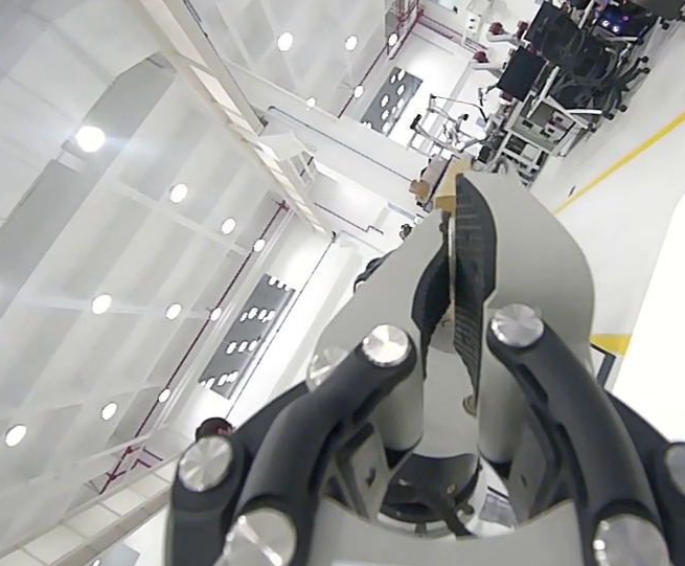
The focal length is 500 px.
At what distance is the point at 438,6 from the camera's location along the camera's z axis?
673.2cm

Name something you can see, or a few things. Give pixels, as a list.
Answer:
- key [447,269]

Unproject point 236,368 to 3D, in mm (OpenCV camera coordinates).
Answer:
(-1429, 1134, 7511)

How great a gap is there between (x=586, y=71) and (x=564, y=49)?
279mm

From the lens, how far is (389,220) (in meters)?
6.899

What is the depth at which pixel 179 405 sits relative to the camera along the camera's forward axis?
7546 millimetres

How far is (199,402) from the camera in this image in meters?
7.520

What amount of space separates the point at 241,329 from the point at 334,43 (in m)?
4.197

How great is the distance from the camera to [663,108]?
9.351ft

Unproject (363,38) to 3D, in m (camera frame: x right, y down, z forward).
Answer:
(0.288, -3.531, 6.742)

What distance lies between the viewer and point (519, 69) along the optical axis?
14.245 ft

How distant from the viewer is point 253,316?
7.533 meters

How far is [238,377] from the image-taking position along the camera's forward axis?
7.504m
